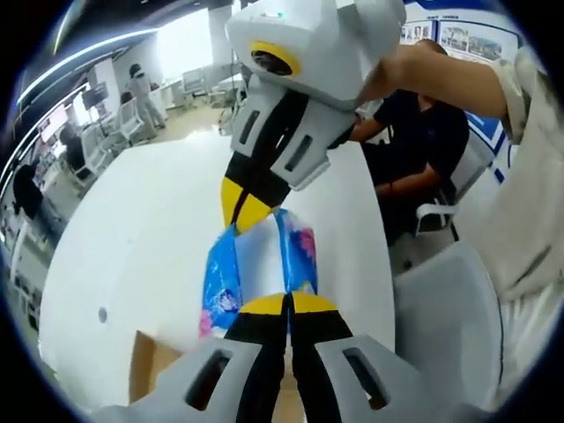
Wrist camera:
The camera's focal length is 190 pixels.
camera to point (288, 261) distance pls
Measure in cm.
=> The estimated depth of point (288, 261) from the camera is 13.0 centimeters.
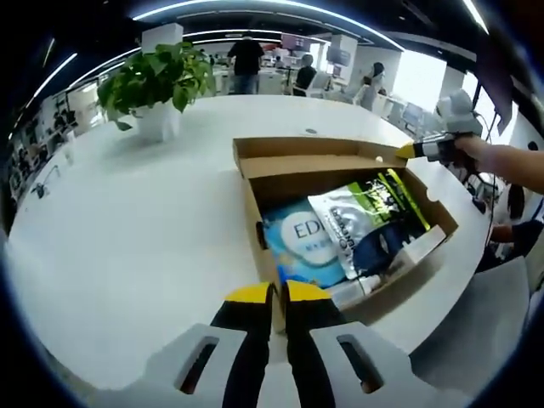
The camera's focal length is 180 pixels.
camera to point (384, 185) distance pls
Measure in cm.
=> The estimated depth of point (384, 185) from the camera is 24.2 centimeters.
